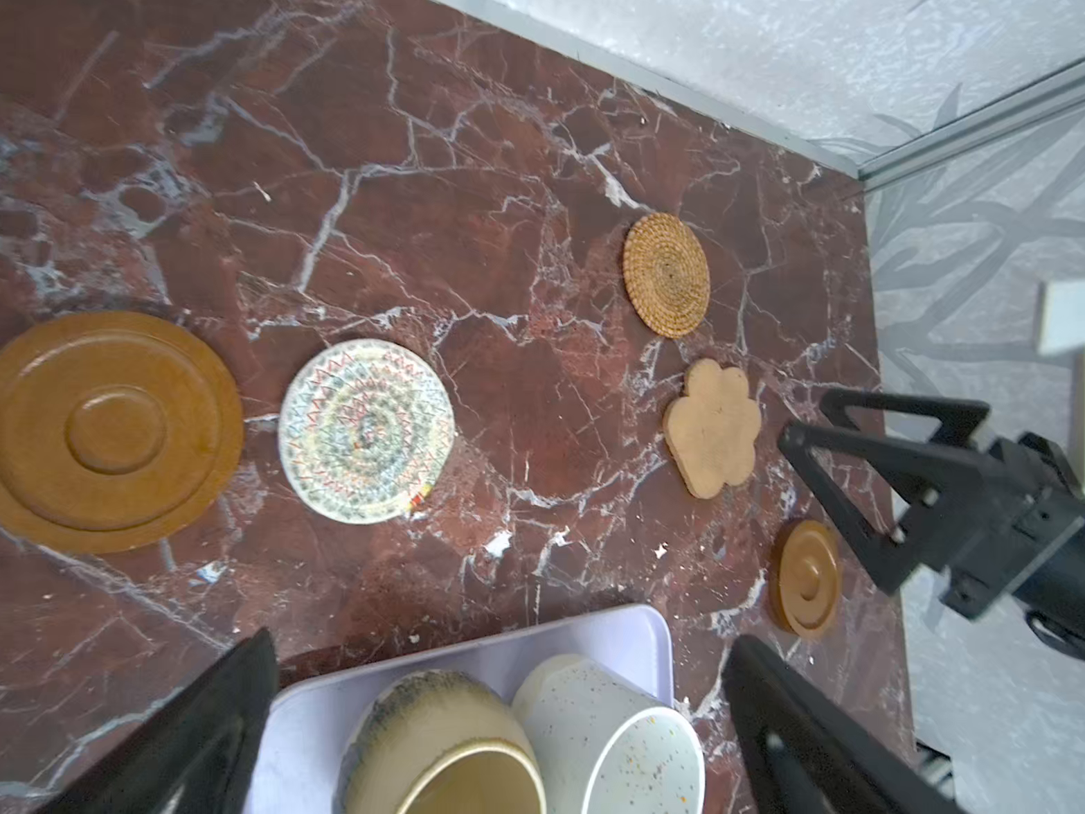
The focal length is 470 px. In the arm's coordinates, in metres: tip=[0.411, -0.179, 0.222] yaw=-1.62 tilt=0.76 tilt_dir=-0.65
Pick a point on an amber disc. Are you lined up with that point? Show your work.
Amber disc: pixel (102, 413)
Going straight down, the gripper lands at: (327, 535)
Offset right in the image ≈ -0.108 m
Offset up in the image ≈ 0.062 m
Image right, in the arm's axes = (cos(yaw), sin(yaw)) = (cos(-1.62), sin(-1.62)) = (-0.049, -0.999)
Image up, in the arm's axes = (-sin(yaw), cos(yaw)) = (0.999, -0.049)
Move = offset right × image right + offset up × image up = -0.108 × (-0.049, -0.999) + 0.062 × (0.999, -0.049) = (0.067, 0.105) m
New position = tip + move = (0.411, -0.179) + (0.067, 0.105) = (0.478, -0.074) m
Length of the move = √(0.067² + 0.105²) = 0.125 m
Lined up (within 0.02 m)? 0.125 ≥ 0.02, so no
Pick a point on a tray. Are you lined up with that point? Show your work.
Tray: pixel (623, 636)
Going straight down, the gripper lands at: (327, 535)
Offset right in the image ≈ 0.226 m
Offset up in the image ≈ -0.088 m
Image right, in the arm's axes = (cos(yaw), sin(yaw)) = (cos(-1.62), sin(-1.62)) = (-0.049, -0.999)
Image up, in the arm's axes = (-sin(yaw), cos(yaw)) = (0.999, -0.049)
Move = offset right × image right + offset up × image up = 0.226 × (-0.049, -0.999) + (-0.088) × (0.999, -0.049) = (-0.099, -0.221) m
New position = tip + move = (0.411, -0.179) + (-0.099, -0.221) = (0.312, -0.400) m
Length of the move = √((-0.099)² + (-0.221)²) = 0.242 m
Lined up (within 0.02 m)? 0.242 ≥ 0.02, so no
